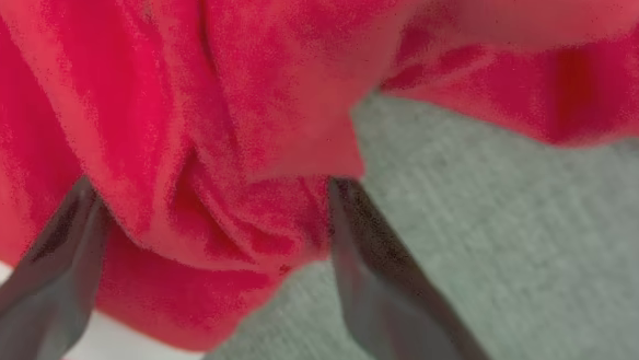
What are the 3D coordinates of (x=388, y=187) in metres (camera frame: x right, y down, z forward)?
(0.013, 0.001, 0.110)

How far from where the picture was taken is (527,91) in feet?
0.35

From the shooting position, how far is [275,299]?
0.11 metres

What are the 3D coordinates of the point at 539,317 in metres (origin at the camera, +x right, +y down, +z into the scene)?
(0.044, 0.028, 0.120)

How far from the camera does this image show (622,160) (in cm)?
11.7

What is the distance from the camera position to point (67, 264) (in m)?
0.08

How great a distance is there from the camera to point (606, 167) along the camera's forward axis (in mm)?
117

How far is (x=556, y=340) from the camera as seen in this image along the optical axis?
0.12 meters

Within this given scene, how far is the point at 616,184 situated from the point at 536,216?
1.7cm

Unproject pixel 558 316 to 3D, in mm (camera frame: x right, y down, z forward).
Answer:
(48, 28, 121)

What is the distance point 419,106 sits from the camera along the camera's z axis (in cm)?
10.8

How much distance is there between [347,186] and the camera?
99 mm

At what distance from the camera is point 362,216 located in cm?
9.5

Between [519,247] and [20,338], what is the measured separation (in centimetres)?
9.4

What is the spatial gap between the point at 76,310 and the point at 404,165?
66 mm

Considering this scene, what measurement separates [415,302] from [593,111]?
5.7cm
